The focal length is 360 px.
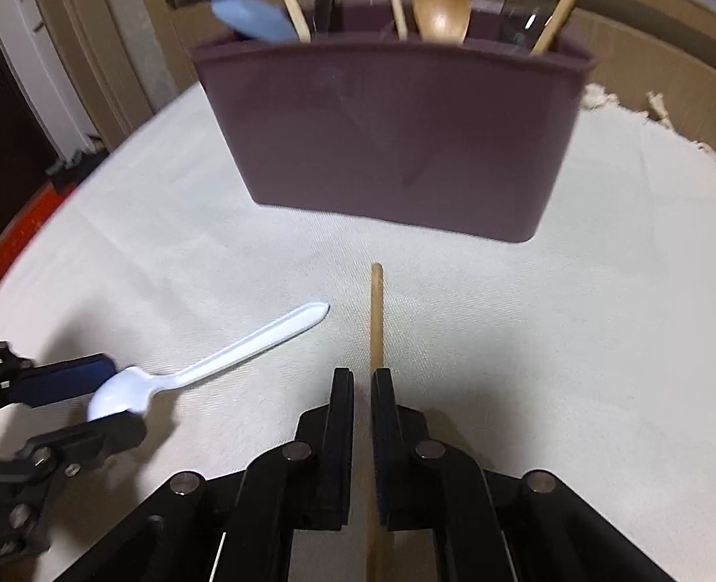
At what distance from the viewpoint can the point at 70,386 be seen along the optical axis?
12.8 cm

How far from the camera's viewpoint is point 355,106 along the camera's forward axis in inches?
5.49

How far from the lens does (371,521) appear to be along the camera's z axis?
0.120m

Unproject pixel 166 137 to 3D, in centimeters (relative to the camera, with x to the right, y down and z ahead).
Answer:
(-18.6, -14.7, 29.3)

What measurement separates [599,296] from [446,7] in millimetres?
168

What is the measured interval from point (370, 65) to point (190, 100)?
0.307 meters

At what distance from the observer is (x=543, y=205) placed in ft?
0.525

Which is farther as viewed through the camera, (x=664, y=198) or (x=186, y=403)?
(x=664, y=198)

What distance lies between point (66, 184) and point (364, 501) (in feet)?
5.865

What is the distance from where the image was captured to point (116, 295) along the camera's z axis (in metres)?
0.195

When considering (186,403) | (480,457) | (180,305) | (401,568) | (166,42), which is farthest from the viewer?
(166,42)

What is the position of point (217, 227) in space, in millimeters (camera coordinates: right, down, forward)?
(-88, -40, 214)

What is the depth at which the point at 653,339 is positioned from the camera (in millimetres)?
140

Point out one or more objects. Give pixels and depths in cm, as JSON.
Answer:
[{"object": "wooden chopstick", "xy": [376, 320], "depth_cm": 16.7}]

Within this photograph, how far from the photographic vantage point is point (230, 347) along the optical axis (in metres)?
0.164

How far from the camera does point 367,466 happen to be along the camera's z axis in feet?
0.435

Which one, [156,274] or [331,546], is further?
[156,274]

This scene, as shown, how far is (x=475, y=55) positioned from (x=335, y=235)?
0.120 metres
